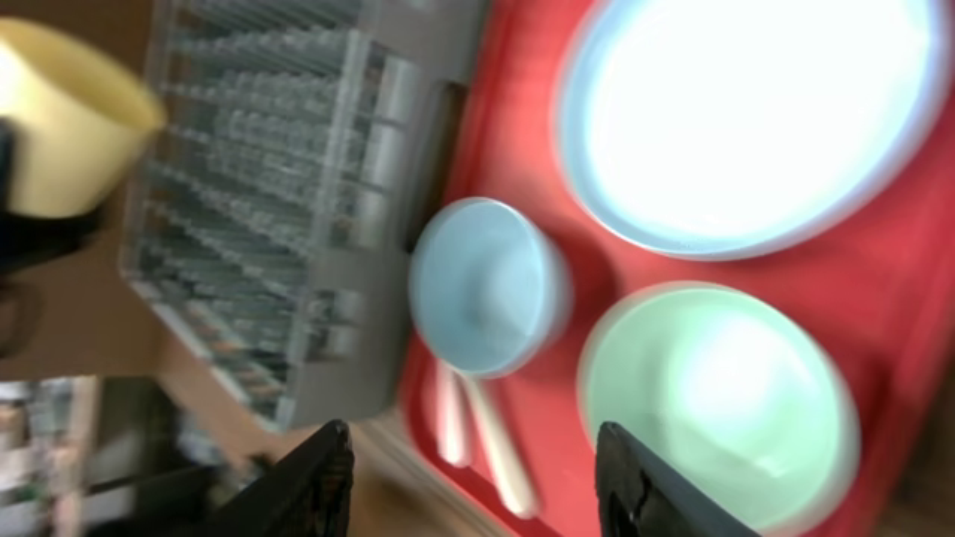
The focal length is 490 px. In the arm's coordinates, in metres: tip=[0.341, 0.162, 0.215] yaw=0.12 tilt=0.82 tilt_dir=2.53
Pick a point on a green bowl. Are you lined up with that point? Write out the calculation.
Green bowl: at (708, 373)
Where the gripper would land, going straight down: (721, 357)
Offset right in the picture ≈ -0.007 m
Offset up in the picture ≈ -0.009 m
Picture right, in the arm's axes = (cos(yaw), sin(yaw)) = (cos(0.12), sin(0.12)) = (0.993, 0.120)
Picture up, in the arm's axes = (-sin(yaw), cos(yaw)) = (-0.120, 0.993)
Move = offset right × picture right + offset up × picture up = -0.007 × (0.993, 0.120) + (-0.009) × (-0.120, 0.993) = (-0.006, -0.010) m
Target = tip + move = (0.341, 0.162) + (-0.006, -0.010) = (0.335, 0.152) m
Distance to move = √((-0.006)² + (-0.010)²) = 0.012 m
Lined up (within 0.02 m)? 0.012 < 0.02, so yes
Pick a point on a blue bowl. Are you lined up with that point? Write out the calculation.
Blue bowl: at (488, 270)
Where the gripper would land, going straight down: (721, 357)
Offset right in the picture ≈ -0.163 m
Offset up in the picture ≈ 0.055 m
Picture right, in the arm's axes = (cos(yaw), sin(yaw)) = (cos(0.12), sin(0.12)) = (0.993, 0.120)
Picture up, in the arm's axes = (-sin(yaw), cos(yaw)) = (-0.120, 0.993)
Move = offset right × picture right + offset up × picture up = -0.163 × (0.993, 0.120) + 0.055 × (-0.120, 0.993) = (-0.168, 0.035) m
Target = tip + move = (0.341, 0.162) + (-0.168, 0.035) = (0.173, 0.197) m
Distance to move = √((-0.168)² + 0.035²) = 0.172 m
Lined up (within 0.02 m)? 0.172 ≥ 0.02, so no
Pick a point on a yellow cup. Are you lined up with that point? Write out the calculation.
Yellow cup: at (84, 112)
Where the gripper would land, going straight down: (721, 357)
Offset right in the picture ≈ -0.264 m
Offset up in the picture ≈ 0.132 m
Picture right, in the arm's axes = (cos(yaw), sin(yaw)) = (cos(0.12), sin(0.12)) = (0.993, 0.120)
Picture up, in the arm's axes = (-sin(yaw), cos(yaw)) = (-0.120, 0.993)
Move = offset right × picture right + offset up × picture up = -0.264 × (0.993, 0.120) + 0.132 × (-0.120, 0.993) = (-0.278, 0.099) m
Target = tip + move = (0.341, 0.162) + (-0.278, 0.099) = (0.063, 0.261) m
Distance to move = √((-0.278)² + 0.099²) = 0.295 m
Lined up (within 0.02 m)? 0.295 ≥ 0.02, so no
